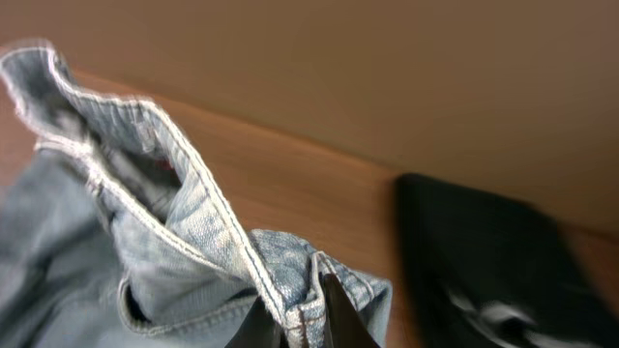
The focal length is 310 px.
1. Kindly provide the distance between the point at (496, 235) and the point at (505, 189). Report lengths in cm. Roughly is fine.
14 cm
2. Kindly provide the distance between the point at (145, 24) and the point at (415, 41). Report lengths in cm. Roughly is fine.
32 cm
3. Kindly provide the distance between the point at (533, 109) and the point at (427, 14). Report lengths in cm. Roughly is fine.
19 cm
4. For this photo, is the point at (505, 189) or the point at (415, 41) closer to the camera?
the point at (415, 41)
